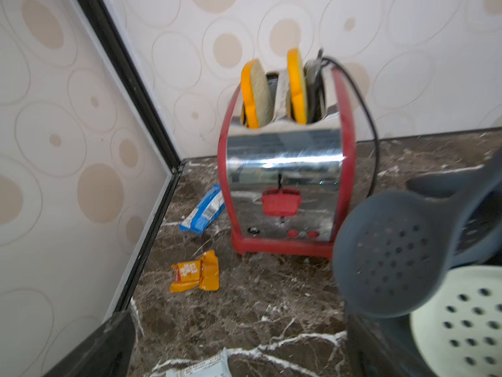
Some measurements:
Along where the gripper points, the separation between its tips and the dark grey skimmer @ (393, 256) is 3 inches.
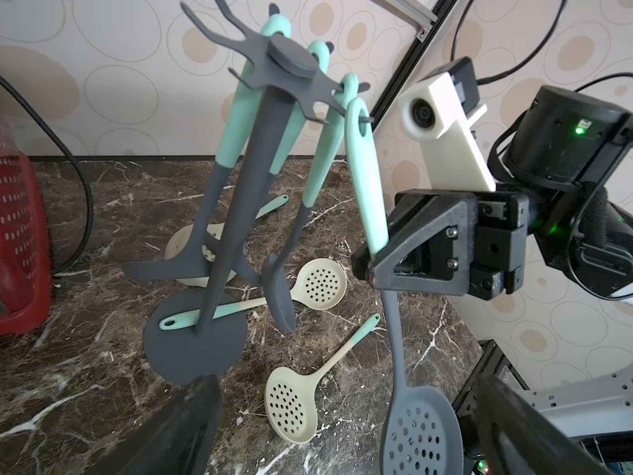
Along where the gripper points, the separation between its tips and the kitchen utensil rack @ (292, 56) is 5 inches.
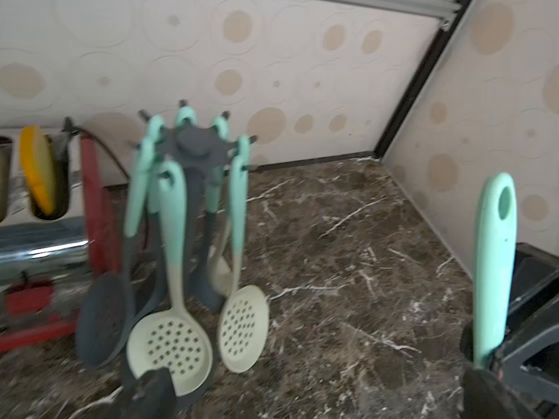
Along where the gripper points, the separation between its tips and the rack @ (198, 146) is 7 inches.
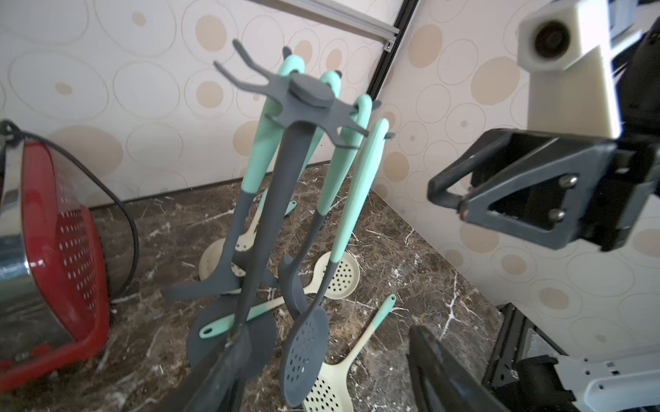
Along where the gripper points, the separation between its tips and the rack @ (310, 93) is 3 inches.
